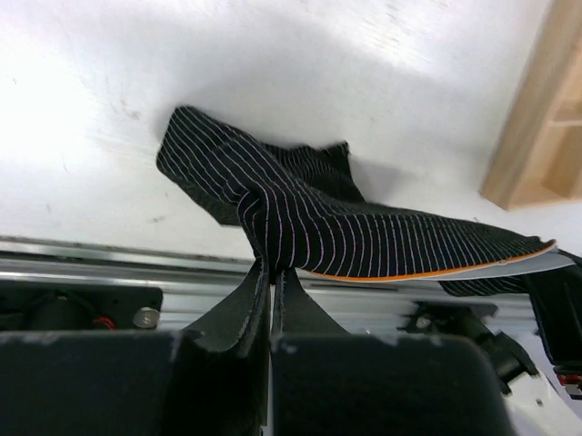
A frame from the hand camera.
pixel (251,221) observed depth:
163 mm
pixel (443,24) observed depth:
349 mm
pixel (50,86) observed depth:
273 mm
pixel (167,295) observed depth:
415 mm
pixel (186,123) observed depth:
297 mm
